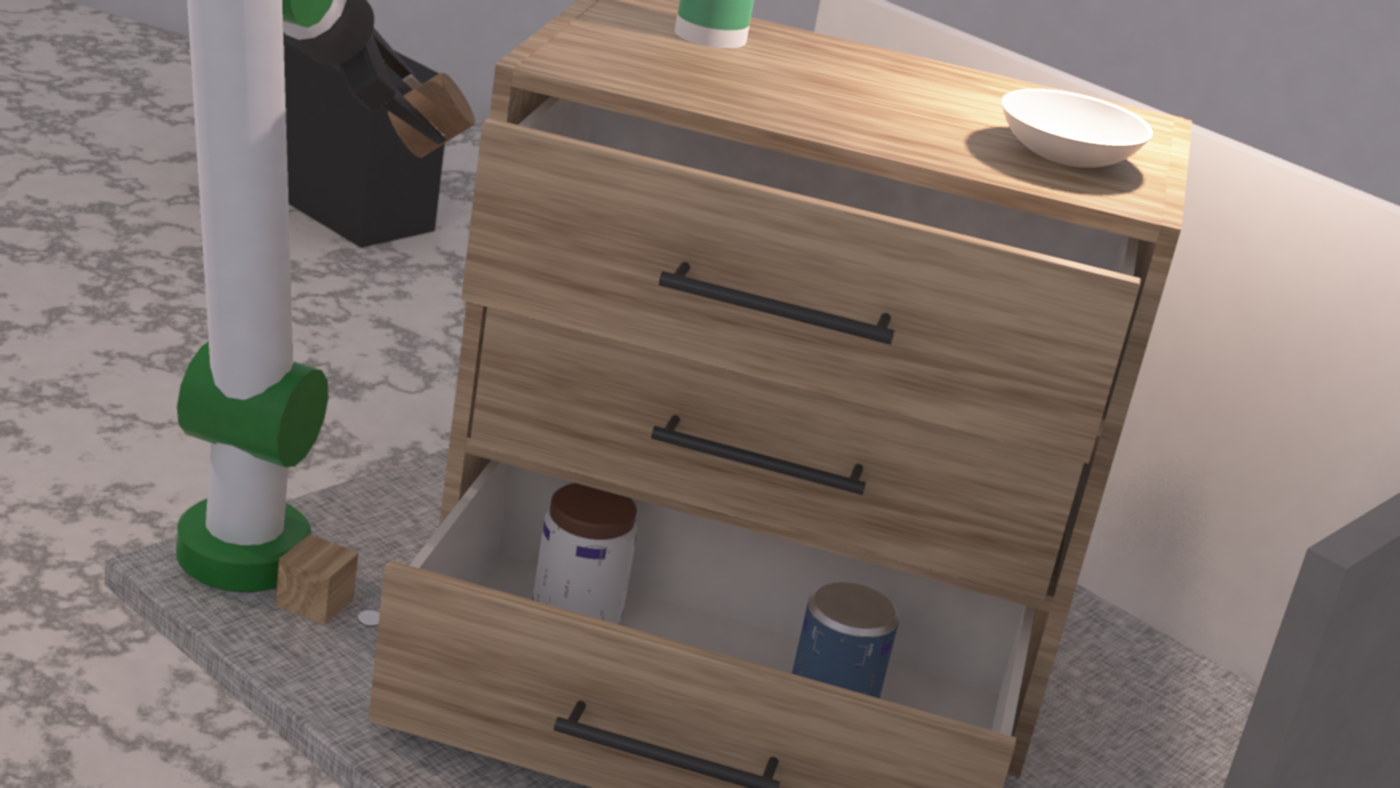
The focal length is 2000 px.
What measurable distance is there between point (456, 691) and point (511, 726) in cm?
4.9

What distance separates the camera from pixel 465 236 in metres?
4.457

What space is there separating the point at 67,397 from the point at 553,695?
2299 mm

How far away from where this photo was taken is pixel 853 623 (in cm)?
156.8

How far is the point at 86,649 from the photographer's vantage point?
290.6cm

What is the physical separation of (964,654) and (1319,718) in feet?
2.443

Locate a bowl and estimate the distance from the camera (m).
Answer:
[1074,124], 1.560 m

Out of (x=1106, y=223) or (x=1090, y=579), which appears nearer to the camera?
(x=1106, y=223)

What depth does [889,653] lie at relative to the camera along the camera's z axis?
1.593 m

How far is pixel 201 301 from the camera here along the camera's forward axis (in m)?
3.960

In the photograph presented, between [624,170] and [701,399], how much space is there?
221 mm

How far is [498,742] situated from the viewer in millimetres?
1517

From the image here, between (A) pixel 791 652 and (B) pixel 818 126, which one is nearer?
(B) pixel 818 126

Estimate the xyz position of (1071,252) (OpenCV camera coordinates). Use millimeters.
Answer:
(306, -116, 1647)

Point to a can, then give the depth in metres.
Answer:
[847,638], 1.563 metres

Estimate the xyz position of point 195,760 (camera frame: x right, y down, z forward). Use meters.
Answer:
(-0.688, 0.500, 2.728)

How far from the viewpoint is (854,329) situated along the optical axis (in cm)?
138.4

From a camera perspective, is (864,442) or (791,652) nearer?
(864,442)

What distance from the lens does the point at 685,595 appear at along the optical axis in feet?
5.737
